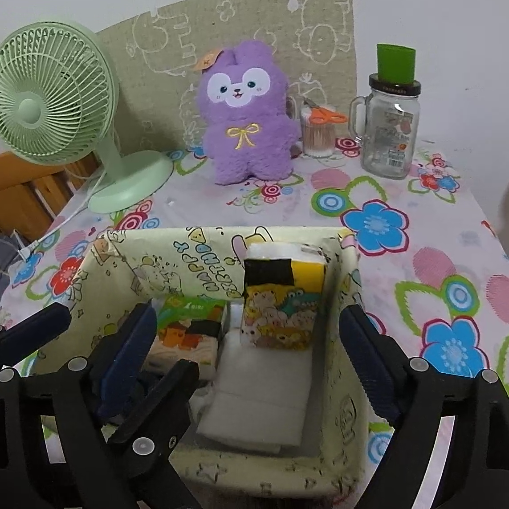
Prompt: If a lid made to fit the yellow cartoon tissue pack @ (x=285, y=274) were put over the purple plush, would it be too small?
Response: yes

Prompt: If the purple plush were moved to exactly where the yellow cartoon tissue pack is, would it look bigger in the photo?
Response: yes

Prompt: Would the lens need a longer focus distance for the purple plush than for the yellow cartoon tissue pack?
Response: yes

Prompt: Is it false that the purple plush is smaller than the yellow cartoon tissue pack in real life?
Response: yes

